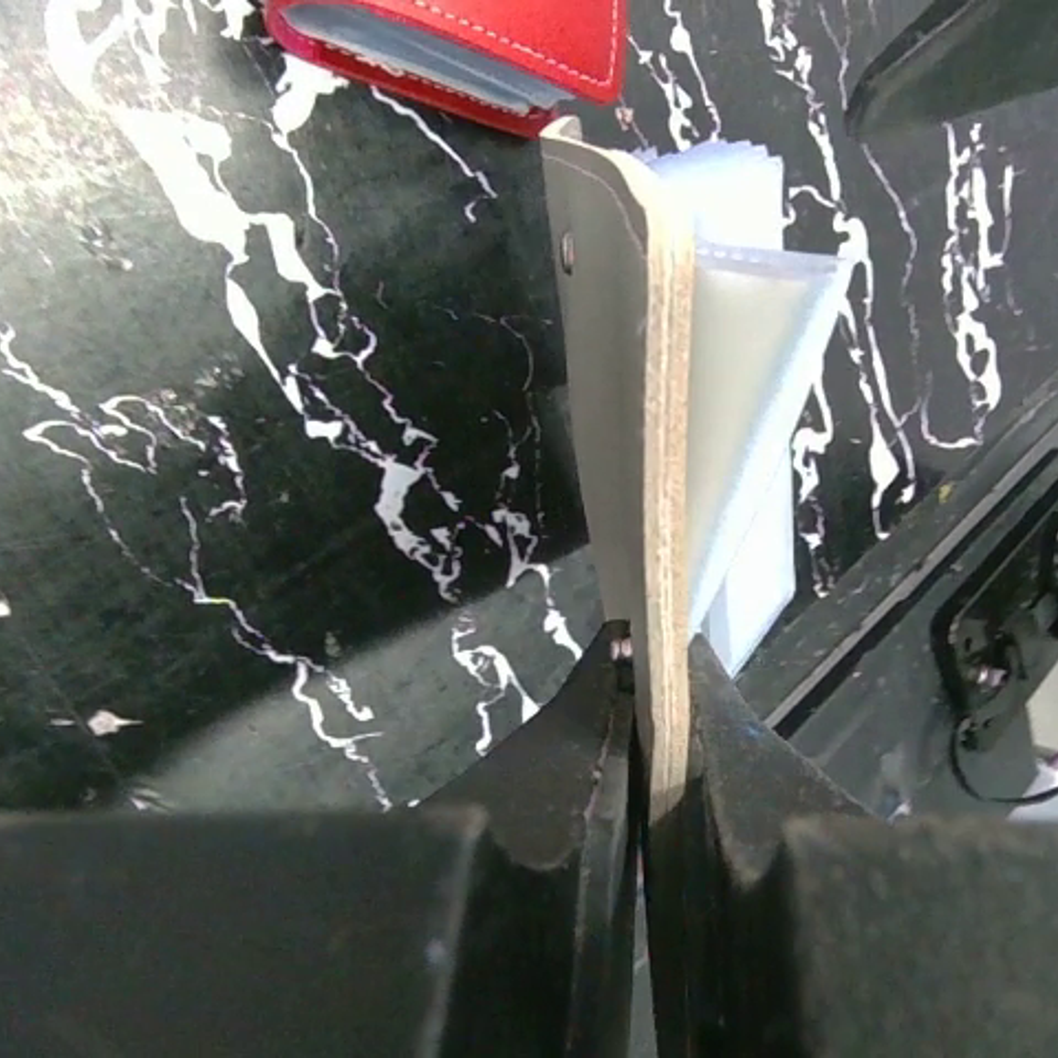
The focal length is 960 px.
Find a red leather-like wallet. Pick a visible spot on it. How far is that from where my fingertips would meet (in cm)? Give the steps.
Where the fingertips would meet: pixel (655, 652), depth ≈ 14.9 cm
Red leather-like wallet: pixel (490, 60), depth ≈ 19.0 cm
Ahead = object depth - fingertip depth = 19.0 - 14.9 = 4.1 cm
Right of the fingertips ≈ -3.4 cm
Down from the fingertips ≈ -11.4 cm
Distance = sqrt(ahead^2 + right^2 + down^2) = sqrt(4.1^2 + (-3.4)^2 + (-11.4)^2) = 12.6 cm
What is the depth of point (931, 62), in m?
0.162
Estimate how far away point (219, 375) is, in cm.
18.7
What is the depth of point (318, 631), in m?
0.205
